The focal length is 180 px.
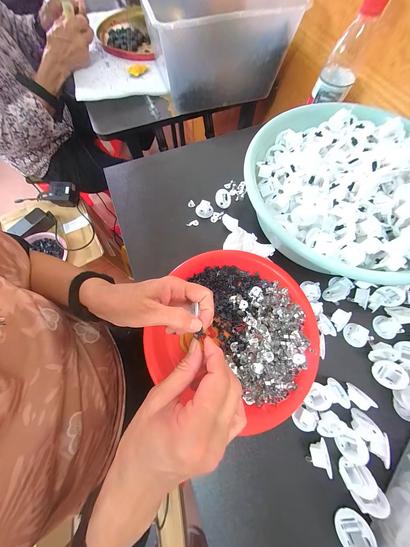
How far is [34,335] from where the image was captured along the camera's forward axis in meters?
0.19

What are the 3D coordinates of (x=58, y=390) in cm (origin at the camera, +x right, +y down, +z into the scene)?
(-16.0, 12.7, 19.3)

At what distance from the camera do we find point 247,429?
210 mm

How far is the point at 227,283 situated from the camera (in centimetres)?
27.5

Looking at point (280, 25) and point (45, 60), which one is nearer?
point (280, 25)

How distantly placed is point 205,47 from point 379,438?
0.71 metres

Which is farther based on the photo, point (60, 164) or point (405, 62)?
point (60, 164)

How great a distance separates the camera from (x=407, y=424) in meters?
0.23

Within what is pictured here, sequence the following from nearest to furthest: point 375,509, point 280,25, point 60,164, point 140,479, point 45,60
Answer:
point 140,479 → point 375,509 → point 280,25 → point 45,60 → point 60,164

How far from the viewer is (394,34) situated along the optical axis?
0.894ft

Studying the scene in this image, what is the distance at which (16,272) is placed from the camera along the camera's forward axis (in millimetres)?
238

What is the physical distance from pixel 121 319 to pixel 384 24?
0.56 meters

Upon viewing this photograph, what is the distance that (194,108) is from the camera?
0.43 metres

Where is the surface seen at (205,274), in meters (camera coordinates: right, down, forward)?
(0.001, 0.001, 0.278)

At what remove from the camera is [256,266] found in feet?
0.92

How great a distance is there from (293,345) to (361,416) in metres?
0.12

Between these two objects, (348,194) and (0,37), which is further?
(0,37)

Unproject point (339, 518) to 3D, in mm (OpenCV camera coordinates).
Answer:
(148, 271, 196)

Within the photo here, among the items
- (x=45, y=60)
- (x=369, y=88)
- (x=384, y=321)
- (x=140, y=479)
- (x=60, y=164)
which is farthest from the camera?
(x=60, y=164)

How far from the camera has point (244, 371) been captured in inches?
9.31

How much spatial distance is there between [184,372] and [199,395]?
0.03 meters

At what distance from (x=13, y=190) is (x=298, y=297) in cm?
234.6

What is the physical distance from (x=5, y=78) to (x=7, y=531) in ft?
2.77
